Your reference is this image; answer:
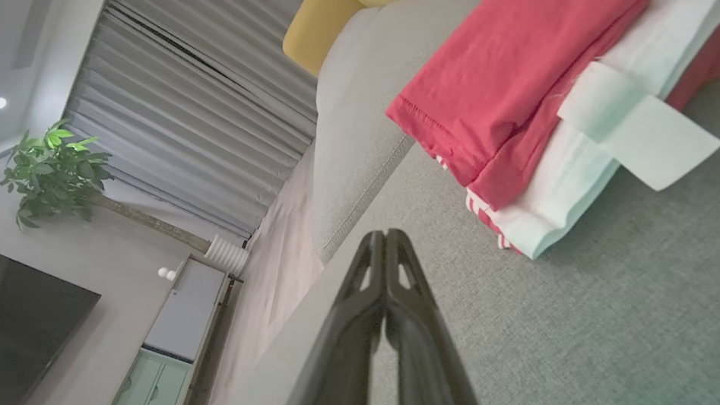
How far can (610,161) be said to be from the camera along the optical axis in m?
0.142

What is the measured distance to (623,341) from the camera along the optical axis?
0.417 ft

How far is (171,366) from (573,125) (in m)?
2.601

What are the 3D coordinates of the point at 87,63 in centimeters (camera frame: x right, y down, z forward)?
(-235.9, -120.7, 335.2)

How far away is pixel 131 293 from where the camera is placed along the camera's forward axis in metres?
2.862

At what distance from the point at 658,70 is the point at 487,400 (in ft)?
0.494

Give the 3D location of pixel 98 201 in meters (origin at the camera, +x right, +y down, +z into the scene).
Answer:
(-2.113, -0.005, 3.120)

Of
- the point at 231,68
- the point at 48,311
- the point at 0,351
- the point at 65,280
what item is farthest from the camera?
the point at 231,68

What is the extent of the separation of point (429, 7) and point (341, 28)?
1993 millimetres

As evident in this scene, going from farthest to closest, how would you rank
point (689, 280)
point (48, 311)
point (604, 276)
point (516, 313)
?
point (48, 311) → point (516, 313) → point (604, 276) → point (689, 280)

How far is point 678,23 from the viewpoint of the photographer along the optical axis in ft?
0.416

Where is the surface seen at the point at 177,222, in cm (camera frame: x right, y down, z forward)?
(-173.1, 19.0, 365.3)

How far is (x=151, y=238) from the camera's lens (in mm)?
3418

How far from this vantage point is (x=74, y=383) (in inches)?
85.38

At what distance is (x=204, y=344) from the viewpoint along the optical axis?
2.467 m

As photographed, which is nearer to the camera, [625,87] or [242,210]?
[625,87]

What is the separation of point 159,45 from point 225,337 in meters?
2.533

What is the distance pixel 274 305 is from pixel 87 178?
2.046m

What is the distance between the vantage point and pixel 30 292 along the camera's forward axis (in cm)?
236.6

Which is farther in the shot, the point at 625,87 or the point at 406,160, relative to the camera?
the point at 406,160

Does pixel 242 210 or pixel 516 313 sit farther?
pixel 242 210

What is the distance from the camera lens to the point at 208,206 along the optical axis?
13.141 ft

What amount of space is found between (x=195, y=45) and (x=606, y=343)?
12.655ft
